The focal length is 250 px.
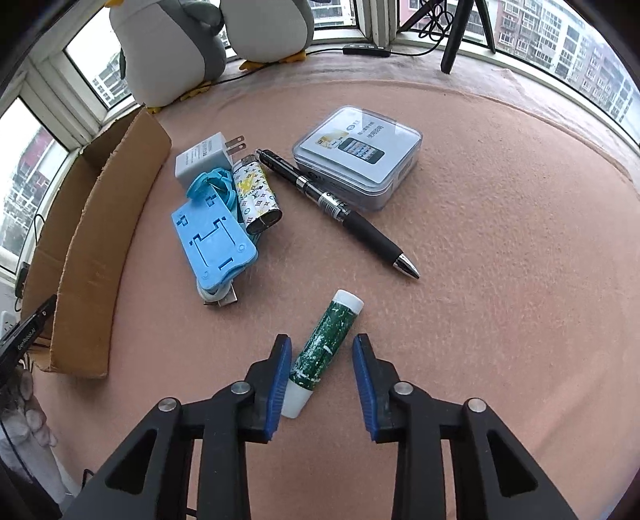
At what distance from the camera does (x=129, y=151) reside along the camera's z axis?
0.149 m

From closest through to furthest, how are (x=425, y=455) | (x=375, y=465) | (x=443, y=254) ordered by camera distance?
(x=425, y=455) → (x=375, y=465) → (x=443, y=254)

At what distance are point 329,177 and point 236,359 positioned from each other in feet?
0.407

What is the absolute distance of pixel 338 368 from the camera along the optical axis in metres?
0.126

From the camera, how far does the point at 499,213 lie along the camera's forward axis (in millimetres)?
140

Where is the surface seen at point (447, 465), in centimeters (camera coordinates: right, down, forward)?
(7.1, 10.6, 9.5)

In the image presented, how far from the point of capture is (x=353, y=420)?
0.115m

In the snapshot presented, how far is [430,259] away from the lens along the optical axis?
5.40 inches

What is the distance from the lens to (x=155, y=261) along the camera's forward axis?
0.166 m

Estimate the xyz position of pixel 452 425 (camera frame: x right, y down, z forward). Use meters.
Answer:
(0.043, 0.048, 0.062)

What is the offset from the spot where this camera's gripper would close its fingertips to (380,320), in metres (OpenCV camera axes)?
(0.031, -0.013, 0.001)

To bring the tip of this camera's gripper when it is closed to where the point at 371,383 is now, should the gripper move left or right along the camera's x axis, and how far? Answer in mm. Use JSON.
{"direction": "right", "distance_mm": 17}

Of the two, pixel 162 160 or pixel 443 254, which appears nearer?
pixel 443 254

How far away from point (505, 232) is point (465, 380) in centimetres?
10.3

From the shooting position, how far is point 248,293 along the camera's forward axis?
146 mm

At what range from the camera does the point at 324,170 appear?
0.142 meters

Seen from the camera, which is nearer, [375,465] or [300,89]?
[375,465]

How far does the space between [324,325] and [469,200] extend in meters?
0.131

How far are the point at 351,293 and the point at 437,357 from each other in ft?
0.198

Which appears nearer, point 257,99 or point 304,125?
point 304,125

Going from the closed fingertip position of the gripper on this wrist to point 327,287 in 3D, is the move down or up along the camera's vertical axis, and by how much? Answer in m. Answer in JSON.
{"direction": "up", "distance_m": 0.031}

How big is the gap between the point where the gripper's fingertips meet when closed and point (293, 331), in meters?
0.019

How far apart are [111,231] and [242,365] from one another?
0.158m

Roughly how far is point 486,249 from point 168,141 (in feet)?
1.036

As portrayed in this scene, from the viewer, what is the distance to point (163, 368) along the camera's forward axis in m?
0.138

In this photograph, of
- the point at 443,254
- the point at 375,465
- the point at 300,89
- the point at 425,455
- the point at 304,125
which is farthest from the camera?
the point at 300,89

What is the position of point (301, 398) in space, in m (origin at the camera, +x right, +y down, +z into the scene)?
(-0.010, 0.061, 0.114)
